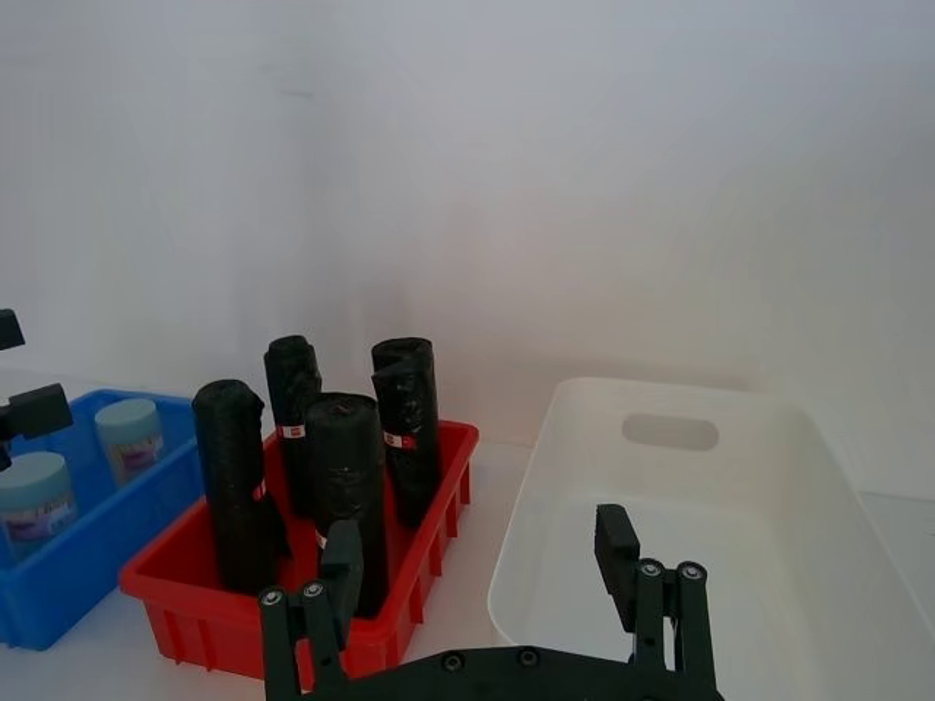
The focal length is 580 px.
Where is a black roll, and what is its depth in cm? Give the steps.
Location: (342, 422)
Opposite edges: (316, 508), (383, 502)
Span in pixels = sqrt((383 - 316)**2 + (508 - 502)**2) = 67 px
Real span ~ 4.1 cm
Depth = focal length * real span / span in pixels = 580 * 4.1 / 67 = 35.5 cm
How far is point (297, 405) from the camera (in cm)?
45.6
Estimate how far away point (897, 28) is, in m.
0.399
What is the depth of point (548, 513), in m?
0.470
